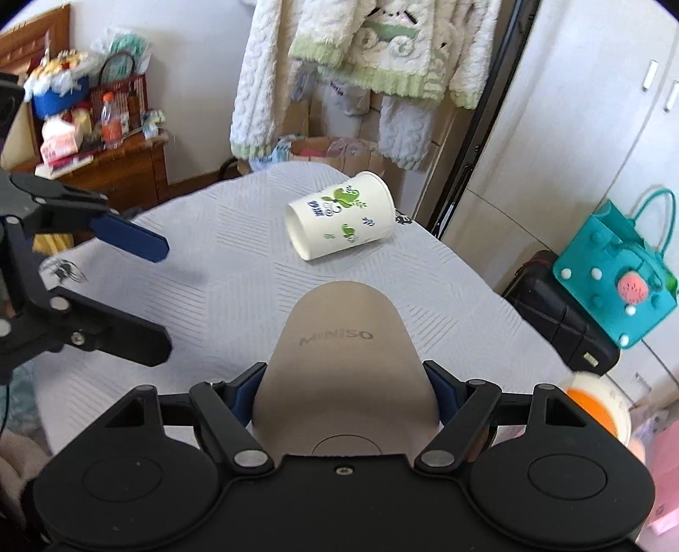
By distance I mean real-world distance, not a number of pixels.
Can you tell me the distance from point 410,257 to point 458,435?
259mm

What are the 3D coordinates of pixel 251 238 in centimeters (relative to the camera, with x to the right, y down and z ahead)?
(-8.6, -5.5, 28.9)

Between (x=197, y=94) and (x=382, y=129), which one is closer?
(x=382, y=129)

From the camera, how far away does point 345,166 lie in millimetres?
921

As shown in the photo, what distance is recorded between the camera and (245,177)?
33.9cm

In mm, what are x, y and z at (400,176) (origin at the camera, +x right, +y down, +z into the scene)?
(219, -447, 1106)

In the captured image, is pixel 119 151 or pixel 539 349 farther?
pixel 119 151

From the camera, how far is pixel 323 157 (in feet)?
2.956

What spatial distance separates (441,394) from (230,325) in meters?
0.170

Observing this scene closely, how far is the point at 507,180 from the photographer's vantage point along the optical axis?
2.424ft

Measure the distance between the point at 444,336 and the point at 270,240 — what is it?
18.0cm

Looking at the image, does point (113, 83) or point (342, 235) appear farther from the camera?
point (113, 83)

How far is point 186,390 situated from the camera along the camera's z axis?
0.189m

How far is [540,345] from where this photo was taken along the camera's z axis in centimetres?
27.5

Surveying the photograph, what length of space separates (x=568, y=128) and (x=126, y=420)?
896mm

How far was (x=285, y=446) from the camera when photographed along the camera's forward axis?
94 millimetres

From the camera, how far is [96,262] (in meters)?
0.233

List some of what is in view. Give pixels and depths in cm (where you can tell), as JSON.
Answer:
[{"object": "cup", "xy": [346, 361]}, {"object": "table", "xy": [238, 297], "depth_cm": 24.5}]
